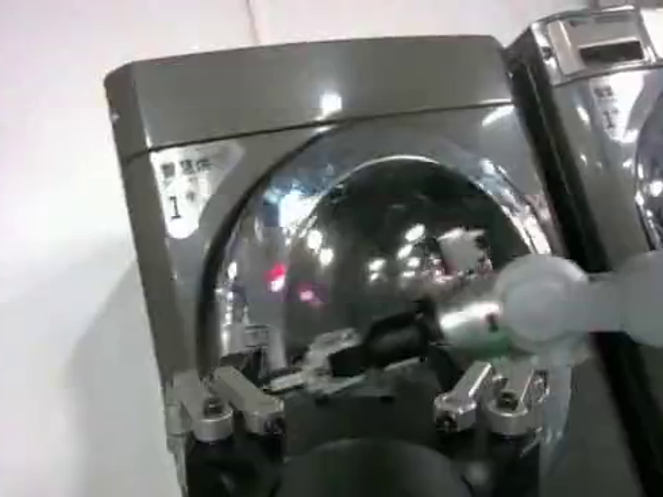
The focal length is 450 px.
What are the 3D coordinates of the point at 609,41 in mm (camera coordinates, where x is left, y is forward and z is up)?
(-511, 817, 381)

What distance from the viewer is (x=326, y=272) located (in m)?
0.600

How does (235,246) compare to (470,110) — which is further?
(470,110)

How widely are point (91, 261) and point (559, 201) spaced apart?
1.134m

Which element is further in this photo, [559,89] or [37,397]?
[37,397]

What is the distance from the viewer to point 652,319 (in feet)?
1.172

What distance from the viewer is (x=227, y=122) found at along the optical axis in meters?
0.611

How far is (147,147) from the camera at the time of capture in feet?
1.905

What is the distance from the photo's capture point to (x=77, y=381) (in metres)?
1.131

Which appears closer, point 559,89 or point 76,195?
point 559,89

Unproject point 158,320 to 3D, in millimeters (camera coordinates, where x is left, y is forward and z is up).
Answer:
(221, 568, -92)

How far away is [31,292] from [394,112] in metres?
1.039

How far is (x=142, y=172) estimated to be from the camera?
0.578 meters

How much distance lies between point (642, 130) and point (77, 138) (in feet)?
4.448

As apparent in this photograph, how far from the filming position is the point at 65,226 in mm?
1196

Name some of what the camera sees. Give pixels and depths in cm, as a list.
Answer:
- dryer door (369,242): 62.1 cm

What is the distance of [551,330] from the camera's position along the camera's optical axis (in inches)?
15.04

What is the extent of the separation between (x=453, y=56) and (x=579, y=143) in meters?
0.268
